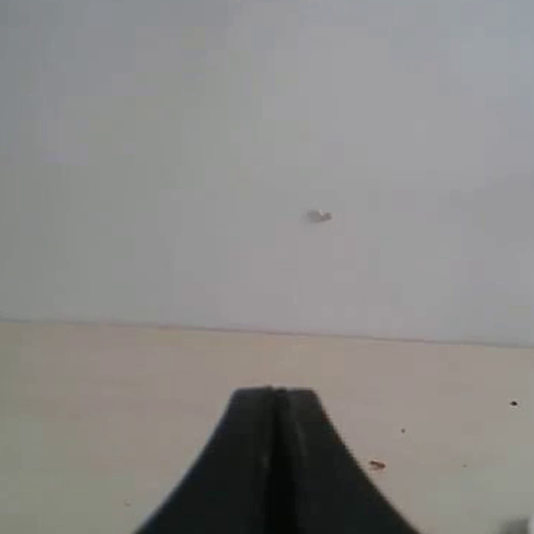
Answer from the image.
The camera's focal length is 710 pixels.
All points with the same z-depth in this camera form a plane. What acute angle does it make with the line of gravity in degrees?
21

